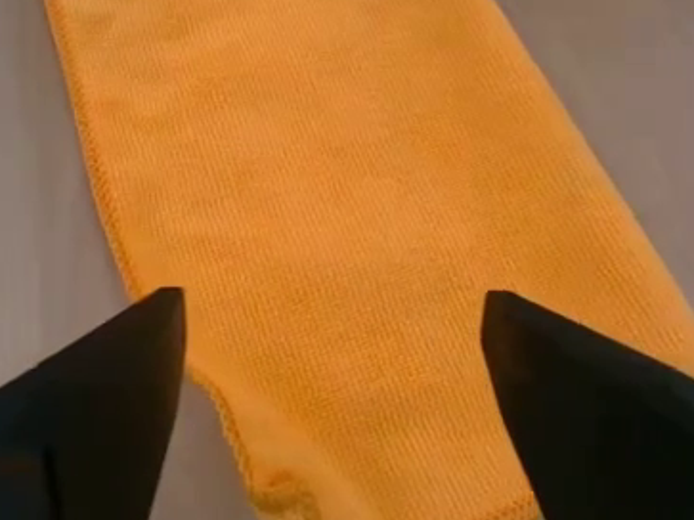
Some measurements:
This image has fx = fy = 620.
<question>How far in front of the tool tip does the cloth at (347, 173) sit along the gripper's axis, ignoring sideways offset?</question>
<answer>4.4 in</answer>
